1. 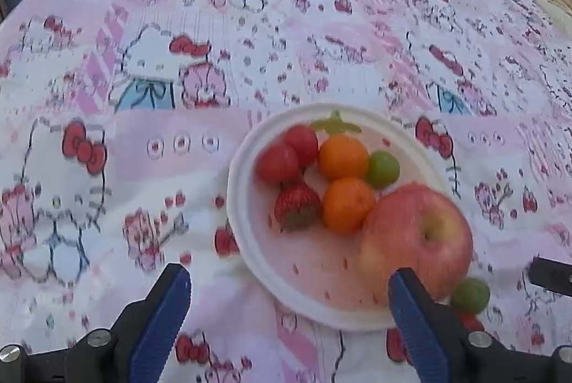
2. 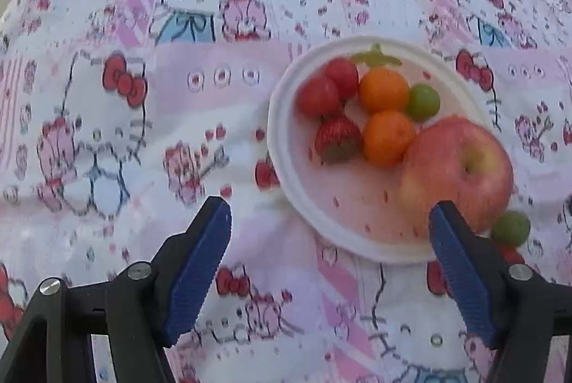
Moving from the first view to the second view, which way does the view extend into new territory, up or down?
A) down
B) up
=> A
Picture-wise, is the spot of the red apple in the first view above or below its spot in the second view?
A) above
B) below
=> B
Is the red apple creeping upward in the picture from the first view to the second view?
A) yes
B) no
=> A
